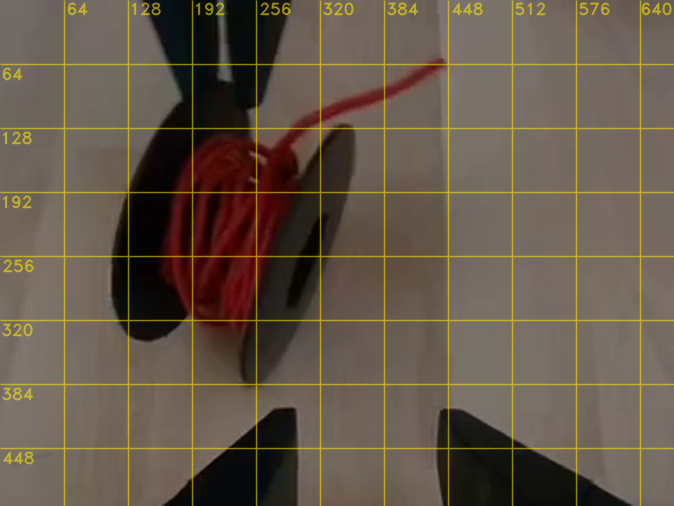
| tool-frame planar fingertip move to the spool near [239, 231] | 1.1in left, then 1.2in up |
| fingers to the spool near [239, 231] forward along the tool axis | 1.5in |
